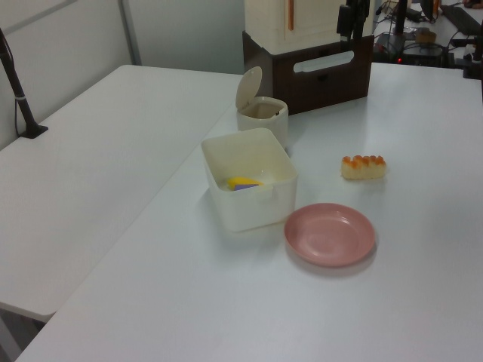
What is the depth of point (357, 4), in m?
1.023
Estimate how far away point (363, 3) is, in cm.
104.7
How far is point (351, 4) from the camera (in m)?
1.013
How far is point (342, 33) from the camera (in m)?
1.020
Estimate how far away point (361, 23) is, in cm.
110.5
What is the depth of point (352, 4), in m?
1.010
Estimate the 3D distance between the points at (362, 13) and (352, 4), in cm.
7.1
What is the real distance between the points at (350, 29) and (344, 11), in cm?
4.7
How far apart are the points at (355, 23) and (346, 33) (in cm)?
3.8
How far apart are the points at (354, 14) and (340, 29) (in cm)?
4.8
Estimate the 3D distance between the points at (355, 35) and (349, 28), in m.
0.105
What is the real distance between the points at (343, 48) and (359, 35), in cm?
9.9
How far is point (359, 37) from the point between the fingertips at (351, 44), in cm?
4.3
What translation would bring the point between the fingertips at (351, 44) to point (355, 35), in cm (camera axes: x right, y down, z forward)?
1.8, -2.9, 2.8
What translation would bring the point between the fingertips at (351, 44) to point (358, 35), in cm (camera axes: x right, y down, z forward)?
2.2, -2.9, 2.4
